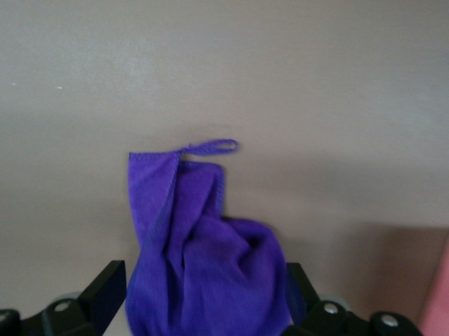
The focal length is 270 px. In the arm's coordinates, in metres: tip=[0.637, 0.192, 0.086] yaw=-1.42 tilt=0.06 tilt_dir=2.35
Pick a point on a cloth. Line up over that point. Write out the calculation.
Cloth: pixel (204, 238)
Spot straight below the gripper: (216, 229)
Offset right in the image ~ -0.009 m
Offset up in the image ~ -0.008 m
Image right, in the arm's axes = (cos(yaw), sin(yaw)) = (cos(-1.42), sin(-1.42)) = (0.150, -0.989)
Image up, in the arm's axes = (-sin(yaw), cos(yaw)) = (0.989, 0.150)
Move = offset right * image right + offset up * image up = -0.009 * (0.150, -0.989) + (-0.008) * (0.989, 0.150) = (-0.009, 0.008) m
Target = tip + move = (0.637, 0.192) + (-0.009, 0.008) = (0.628, 0.200) m
Length of the move = sqrt((-0.009)**2 + 0.008**2) = 0.012 m
Lined up to begin with (within 0.02 m)? 0.012 < 0.02, so yes
